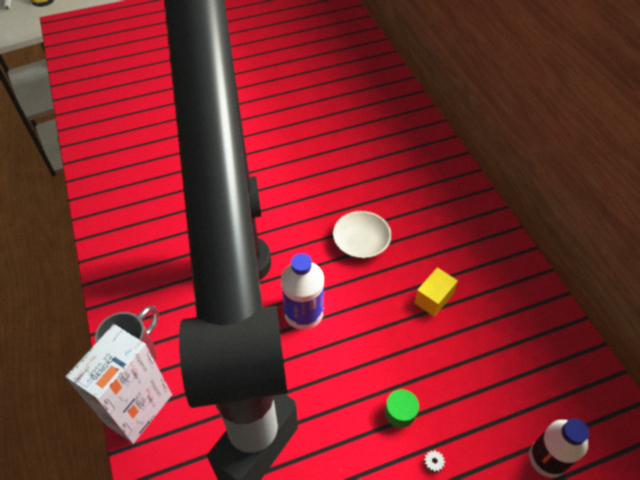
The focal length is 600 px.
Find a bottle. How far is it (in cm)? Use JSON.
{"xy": [302, 292], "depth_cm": 88.2}
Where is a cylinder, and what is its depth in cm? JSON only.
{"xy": [401, 408], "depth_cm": 85.8}
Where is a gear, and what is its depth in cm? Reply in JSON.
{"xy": [432, 465], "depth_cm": 83.0}
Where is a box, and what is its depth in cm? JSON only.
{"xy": [121, 383], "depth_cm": 75.5}
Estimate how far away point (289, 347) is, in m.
0.949
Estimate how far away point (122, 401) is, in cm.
77.7
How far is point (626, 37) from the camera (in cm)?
81.0
